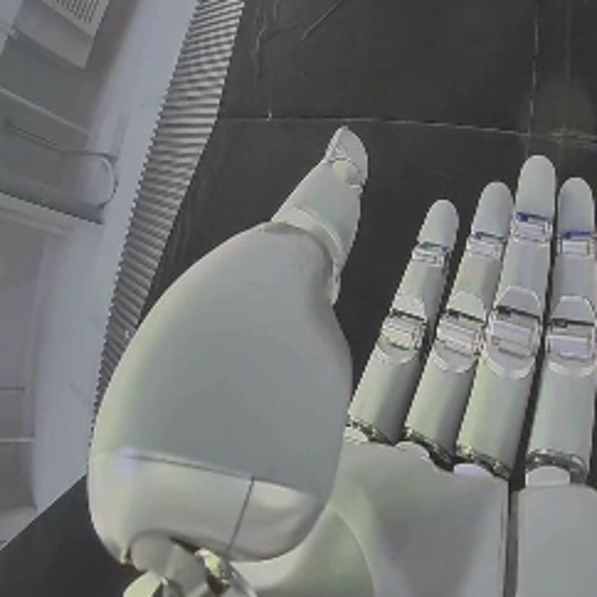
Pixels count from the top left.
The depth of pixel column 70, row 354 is 181.0 cm.
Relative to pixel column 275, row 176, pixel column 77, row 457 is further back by 72.6 cm.
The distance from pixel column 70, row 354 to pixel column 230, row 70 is 165.4 cm.
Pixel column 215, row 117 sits 116.4 cm from the camera.
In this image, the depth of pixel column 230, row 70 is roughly 113.1 cm.
